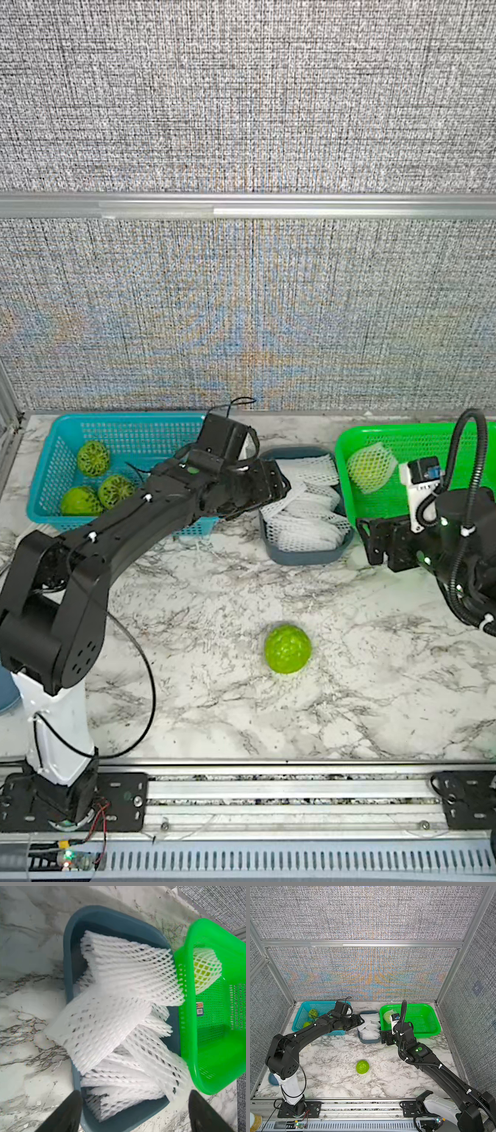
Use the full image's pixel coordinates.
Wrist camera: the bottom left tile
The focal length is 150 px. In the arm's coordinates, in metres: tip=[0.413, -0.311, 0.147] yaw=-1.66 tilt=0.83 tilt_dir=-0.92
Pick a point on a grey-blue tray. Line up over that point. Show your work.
Grey-blue tray: pixel (110, 1126)
Going straight down, the gripper lands at: (87, 1068)
Error right in the image ≈ 0.025 m
Error up in the image ≈ -0.063 m
Image right, in the arm's axes = (cos(yaw), sin(yaw)) = (cos(-1.66), sin(-1.66)) = (-0.089, -0.996)
Image up, in the arm's axes = (-sin(yaw), cos(yaw)) = (0.996, -0.089)
Move = error right × image right + error up × image up = 0.025 × (-0.089, -0.996) + (-0.063) × (0.996, -0.089) = (-0.065, -0.019) m
Target = tip + move = (0.413, -0.311) + (-0.065, -0.019) = (0.348, -0.330) m
Distance to move = √((-0.065)² + (-0.019)²) = 0.068 m
Lined up before moving (within 0.02 m)? 0.068 ≥ 0.02, so no
